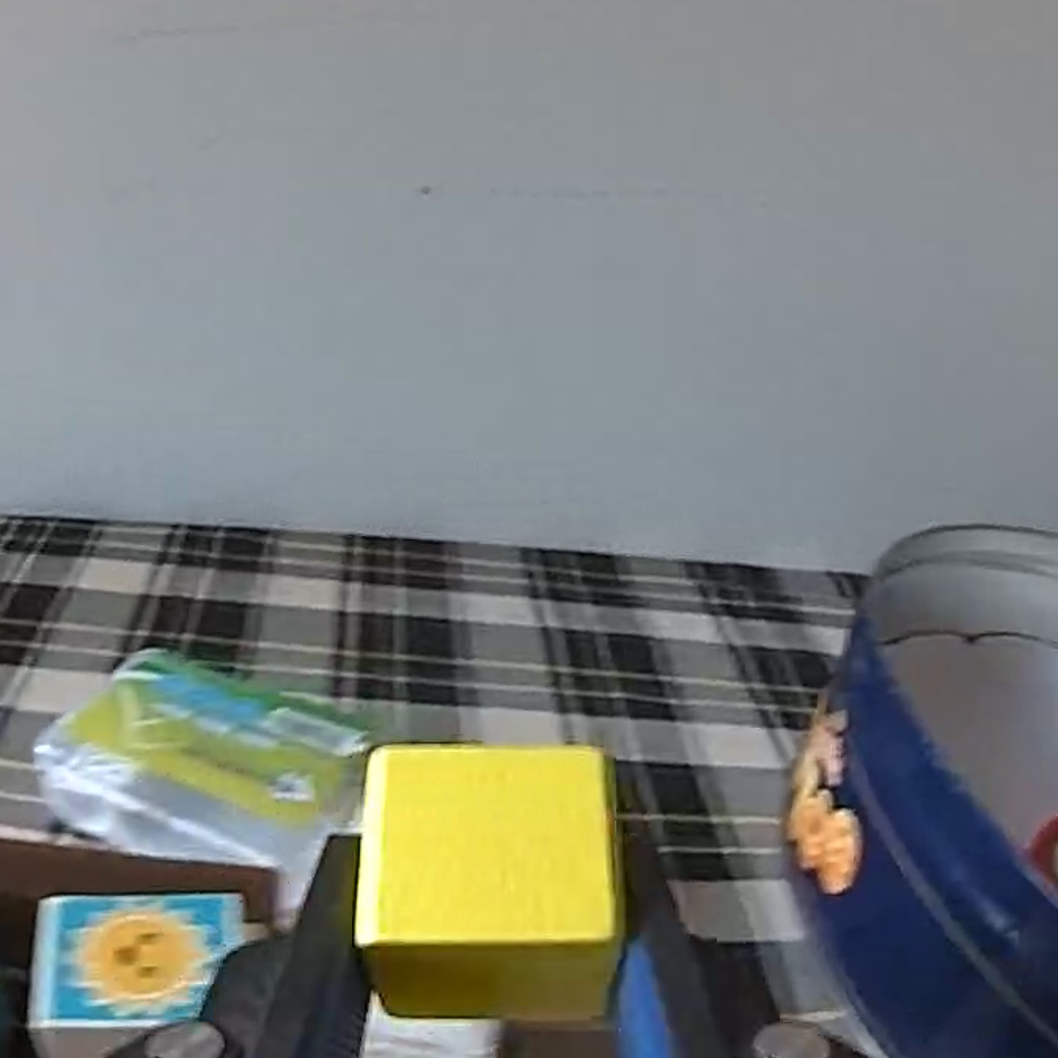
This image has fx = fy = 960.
Question: Can the hand, opened 1 cm, get around the yellow cube? True or false?
Answer: False

Question: Of the two, the yellow cube and the tin, which is closest to the camera?
Answer: The yellow cube is the nearer one.

